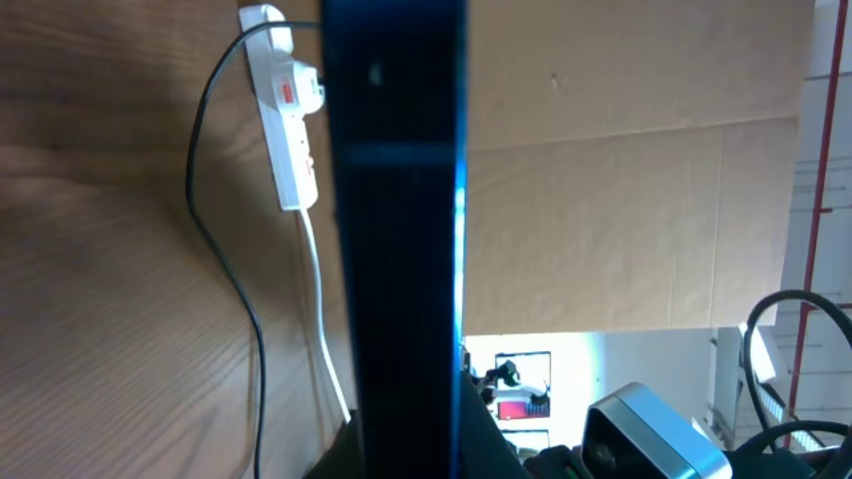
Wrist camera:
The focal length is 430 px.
(1) Camera view: the white adapter seen at 288,88 left or right of the gripper?
Solution: left
(2) Up-down offset from the TCP line to the white adapter seen at 288,88, per the wrist camera (cm)?
Solution: up by 2.0
(3) Determine if the end effector, advanced 88 centimetres along its pointing direction, would still be short of the white adapter seen at 288,88. Answer yes or no.
Solution: No.
